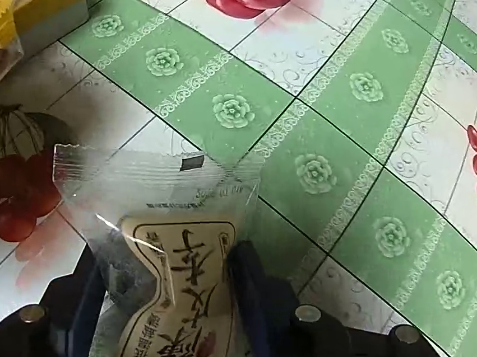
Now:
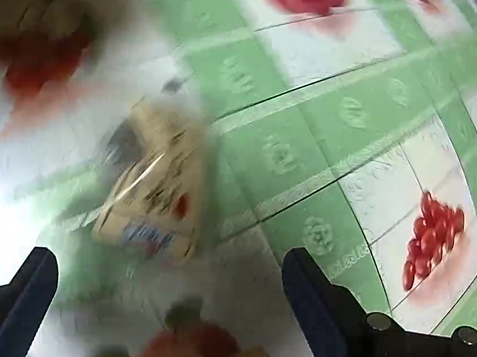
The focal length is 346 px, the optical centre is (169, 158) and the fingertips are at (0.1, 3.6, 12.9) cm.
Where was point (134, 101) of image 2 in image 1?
[139, 188]
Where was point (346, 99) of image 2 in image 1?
[352, 76]
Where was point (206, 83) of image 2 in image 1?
[207, 131]
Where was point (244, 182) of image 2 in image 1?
[295, 219]
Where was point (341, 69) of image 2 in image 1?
[332, 47]
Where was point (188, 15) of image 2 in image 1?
[154, 67]
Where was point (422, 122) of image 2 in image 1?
[432, 59]
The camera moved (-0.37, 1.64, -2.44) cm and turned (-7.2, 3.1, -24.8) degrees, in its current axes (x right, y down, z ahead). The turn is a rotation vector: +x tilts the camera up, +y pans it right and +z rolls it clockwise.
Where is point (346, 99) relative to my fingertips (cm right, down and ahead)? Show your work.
In image 1: (352, 76)
Lens distortion: too large to triangulate
Estimated depth ~ 20.1 cm
Right of the camera ~ 11.5 cm
Down from the camera ~ -3.8 cm
From the fingertips = (right, down, depth) - fingertips = (11.5, -3.8, 20.1) - (0.1, 3.6, 12.9) = (11.4, -7.4, 7.2) cm
Between the fingers? no
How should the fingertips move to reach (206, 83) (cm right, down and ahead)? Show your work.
In image 1: (207, 131)
Lens distortion: too large to triangulate
Estimated depth ~ 18.7 cm
Right of the camera = (x - centre x) * depth / focal length = (206 - 169) * 18.7 / 346 = 2.0 cm
Down from the camera = (y - centre y) * depth / focal length = (83 - 158) * 18.7 / 346 = -4.1 cm
From the fingertips = (right, down, depth) - fingertips = (2.0, -4.1, 18.7) - (0.1, 3.6, 12.9) = (1.9, -7.7, 5.8) cm
Between the fingers? no
